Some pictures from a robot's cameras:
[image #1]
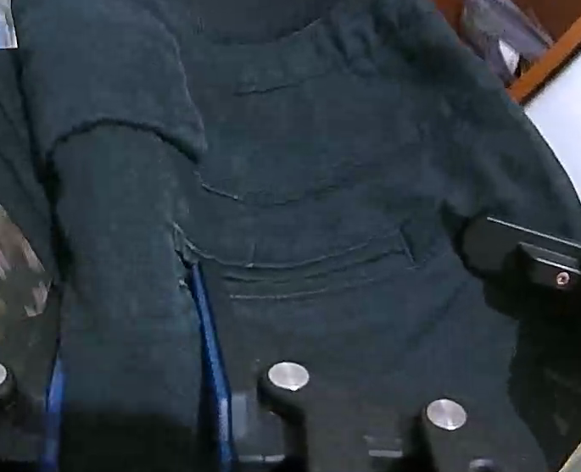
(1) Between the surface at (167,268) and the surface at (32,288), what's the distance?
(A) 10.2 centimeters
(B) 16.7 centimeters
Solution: (B)
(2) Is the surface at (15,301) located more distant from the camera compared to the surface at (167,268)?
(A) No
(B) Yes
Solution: (B)
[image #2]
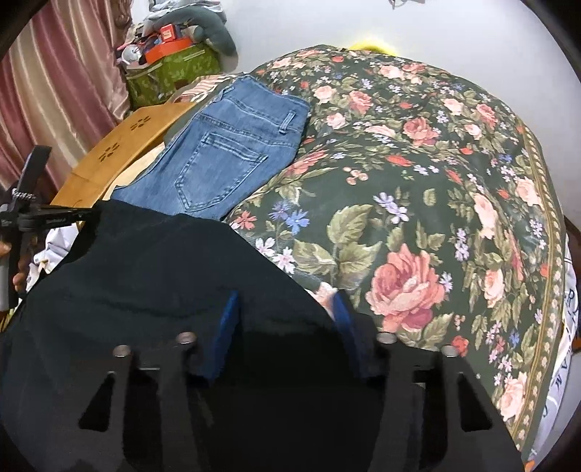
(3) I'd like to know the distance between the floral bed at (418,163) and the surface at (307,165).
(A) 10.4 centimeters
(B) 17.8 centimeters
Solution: (A)
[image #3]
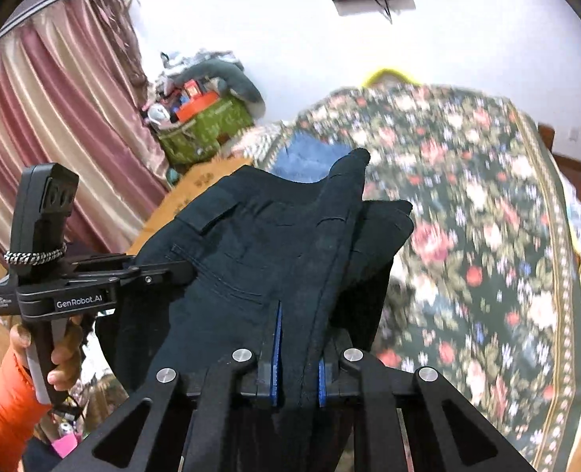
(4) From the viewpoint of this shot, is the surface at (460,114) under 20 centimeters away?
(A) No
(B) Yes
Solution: (A)
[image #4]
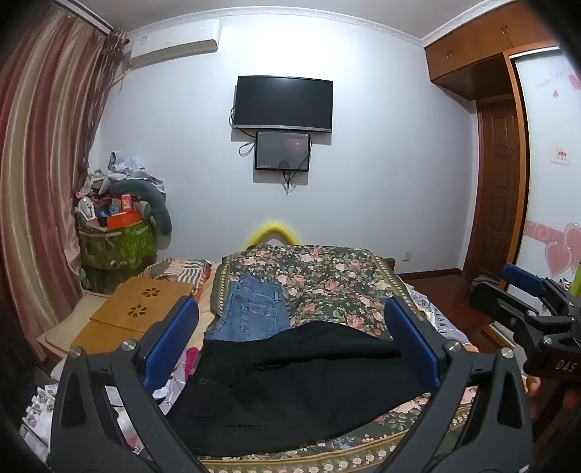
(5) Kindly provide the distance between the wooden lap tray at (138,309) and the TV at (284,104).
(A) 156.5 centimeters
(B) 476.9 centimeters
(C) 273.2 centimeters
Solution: (A)
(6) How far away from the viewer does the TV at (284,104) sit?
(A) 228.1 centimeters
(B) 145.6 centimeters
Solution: (B)
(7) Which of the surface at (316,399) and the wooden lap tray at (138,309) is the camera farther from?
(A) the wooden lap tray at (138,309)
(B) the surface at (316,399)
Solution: (A)
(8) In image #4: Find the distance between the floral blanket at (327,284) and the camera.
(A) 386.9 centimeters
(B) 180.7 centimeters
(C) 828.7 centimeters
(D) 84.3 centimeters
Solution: (D)
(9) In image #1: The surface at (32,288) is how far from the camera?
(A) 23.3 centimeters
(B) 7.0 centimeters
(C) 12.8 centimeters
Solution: (A)
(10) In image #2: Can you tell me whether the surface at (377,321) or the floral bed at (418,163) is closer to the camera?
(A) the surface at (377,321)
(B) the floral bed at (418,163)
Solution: (A)
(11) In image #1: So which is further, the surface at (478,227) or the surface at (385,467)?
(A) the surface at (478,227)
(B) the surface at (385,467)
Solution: (A)
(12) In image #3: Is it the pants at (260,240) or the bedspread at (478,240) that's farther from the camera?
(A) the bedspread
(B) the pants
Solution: (A)
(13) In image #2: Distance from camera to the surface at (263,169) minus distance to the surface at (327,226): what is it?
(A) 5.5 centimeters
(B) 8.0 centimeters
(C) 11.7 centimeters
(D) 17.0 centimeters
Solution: (D)
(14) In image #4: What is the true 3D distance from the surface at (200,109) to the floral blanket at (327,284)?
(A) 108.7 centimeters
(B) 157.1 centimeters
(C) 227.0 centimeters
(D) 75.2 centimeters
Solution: (B)
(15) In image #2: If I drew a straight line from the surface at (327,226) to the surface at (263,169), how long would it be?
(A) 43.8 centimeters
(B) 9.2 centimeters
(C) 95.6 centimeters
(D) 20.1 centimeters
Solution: (D)
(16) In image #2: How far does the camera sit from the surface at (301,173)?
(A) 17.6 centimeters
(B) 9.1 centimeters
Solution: (A)
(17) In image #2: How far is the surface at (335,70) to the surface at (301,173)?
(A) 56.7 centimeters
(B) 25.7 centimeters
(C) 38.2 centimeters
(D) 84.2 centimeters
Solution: (C)
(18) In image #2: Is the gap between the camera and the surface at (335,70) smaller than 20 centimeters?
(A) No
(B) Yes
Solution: (A)
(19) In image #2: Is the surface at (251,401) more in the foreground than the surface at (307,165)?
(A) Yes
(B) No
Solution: (A)
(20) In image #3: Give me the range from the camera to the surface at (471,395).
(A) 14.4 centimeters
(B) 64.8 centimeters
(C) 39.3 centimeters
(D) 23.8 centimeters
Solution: (A)
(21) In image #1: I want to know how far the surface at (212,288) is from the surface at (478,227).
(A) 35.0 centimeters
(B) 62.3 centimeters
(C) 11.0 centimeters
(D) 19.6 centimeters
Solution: (C)
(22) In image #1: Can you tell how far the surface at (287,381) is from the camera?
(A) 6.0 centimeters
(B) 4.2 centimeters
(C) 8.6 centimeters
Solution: (C)
